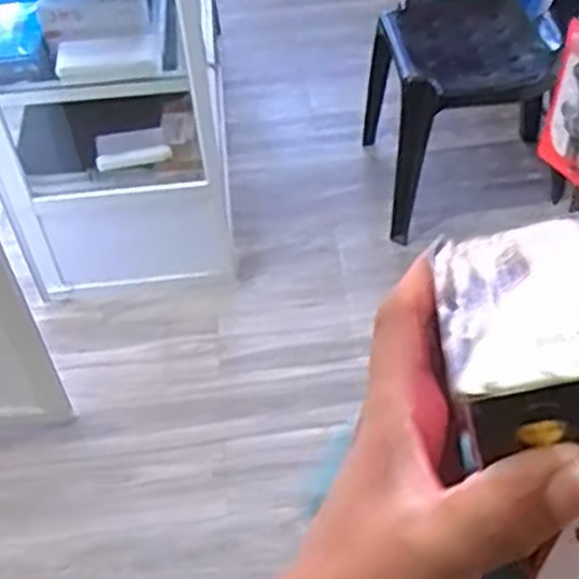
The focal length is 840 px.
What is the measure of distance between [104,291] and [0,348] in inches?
13.15

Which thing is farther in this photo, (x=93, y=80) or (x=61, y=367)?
(x=61, y=367)

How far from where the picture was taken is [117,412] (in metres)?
1.703

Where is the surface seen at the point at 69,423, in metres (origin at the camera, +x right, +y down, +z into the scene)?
(-0.425, 0.258, 1.673)

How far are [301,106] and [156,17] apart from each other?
31.90 inches

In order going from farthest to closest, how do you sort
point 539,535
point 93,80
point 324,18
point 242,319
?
point 324,18 > point 242,319 > point 93,80 > point 539,535

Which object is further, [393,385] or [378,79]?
[378,79]

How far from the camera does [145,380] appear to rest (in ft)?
5.738

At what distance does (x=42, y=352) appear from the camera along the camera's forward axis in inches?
63.18

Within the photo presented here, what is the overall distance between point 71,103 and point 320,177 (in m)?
0.770

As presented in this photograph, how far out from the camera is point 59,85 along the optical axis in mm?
1466

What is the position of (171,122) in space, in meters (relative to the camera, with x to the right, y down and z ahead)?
(-0.239, -0.340, 1.707)

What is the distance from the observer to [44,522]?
5.163 ft

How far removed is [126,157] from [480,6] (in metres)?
0.835

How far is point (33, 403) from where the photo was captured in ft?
5.404

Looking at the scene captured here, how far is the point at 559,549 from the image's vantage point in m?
0.255

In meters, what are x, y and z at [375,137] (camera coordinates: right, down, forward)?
(0.220, -0.391, 2.137)

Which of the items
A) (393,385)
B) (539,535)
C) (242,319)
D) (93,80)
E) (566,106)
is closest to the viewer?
(539,535)

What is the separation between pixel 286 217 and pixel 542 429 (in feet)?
6.004

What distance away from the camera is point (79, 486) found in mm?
1609

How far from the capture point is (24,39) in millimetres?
1451

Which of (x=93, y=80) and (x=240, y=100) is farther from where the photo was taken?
(x=240, y=100)

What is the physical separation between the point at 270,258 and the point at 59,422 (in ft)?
1.904
